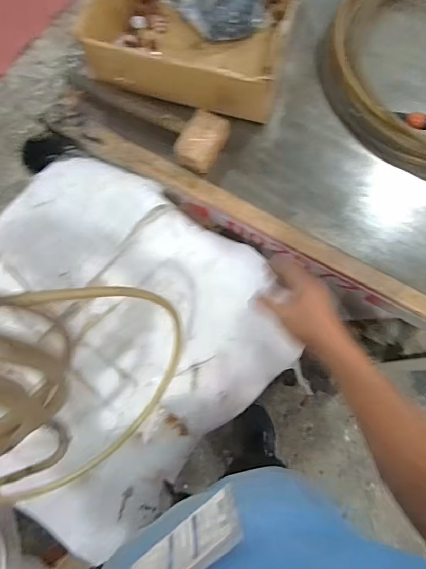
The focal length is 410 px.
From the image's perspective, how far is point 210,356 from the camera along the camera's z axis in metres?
0.624

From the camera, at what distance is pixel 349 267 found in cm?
64.2

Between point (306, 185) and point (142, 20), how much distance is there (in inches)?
17.14

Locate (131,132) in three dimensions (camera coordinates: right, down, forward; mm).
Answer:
(-139, -263, 718)

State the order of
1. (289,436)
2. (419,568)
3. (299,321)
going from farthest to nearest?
(289,436) > (299,321) > (419,568)

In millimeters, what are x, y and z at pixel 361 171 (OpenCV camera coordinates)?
(249, -188, 655)

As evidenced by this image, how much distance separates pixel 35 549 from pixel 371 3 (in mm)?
1242

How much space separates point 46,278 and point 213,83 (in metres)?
0.413

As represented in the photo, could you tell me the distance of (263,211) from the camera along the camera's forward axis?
0.678 meters

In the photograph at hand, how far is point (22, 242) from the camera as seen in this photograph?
696mm

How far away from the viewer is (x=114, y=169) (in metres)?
0.695

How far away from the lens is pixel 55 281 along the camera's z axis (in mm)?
656

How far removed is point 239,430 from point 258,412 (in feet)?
0.263

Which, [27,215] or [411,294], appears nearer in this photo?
[411,294]

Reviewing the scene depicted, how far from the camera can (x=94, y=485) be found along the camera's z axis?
2.026 ft

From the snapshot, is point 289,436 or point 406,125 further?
point 289,436

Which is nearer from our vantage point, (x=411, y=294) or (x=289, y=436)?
(x=411, y=294)

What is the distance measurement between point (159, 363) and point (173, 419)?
0.085 m

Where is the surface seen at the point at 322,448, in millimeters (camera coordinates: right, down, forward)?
(336, 495, 1219)

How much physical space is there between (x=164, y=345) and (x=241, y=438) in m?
0.719

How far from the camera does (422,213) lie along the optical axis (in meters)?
0.637

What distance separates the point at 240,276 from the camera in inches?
25.21

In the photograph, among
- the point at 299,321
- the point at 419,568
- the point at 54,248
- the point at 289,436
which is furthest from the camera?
the point at 289,436
